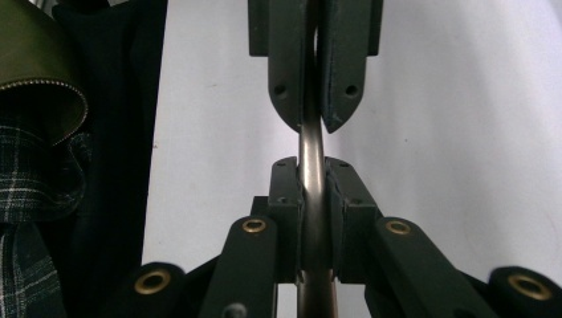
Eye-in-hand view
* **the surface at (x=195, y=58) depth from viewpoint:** 17.0 cm
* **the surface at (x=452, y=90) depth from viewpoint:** 15.6 cm
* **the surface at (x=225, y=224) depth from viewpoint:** 13.7 cm
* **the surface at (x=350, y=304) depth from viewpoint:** 11.9 cm
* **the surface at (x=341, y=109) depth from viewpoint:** 7.1 cm
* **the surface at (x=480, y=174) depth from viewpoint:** 14.0 cm
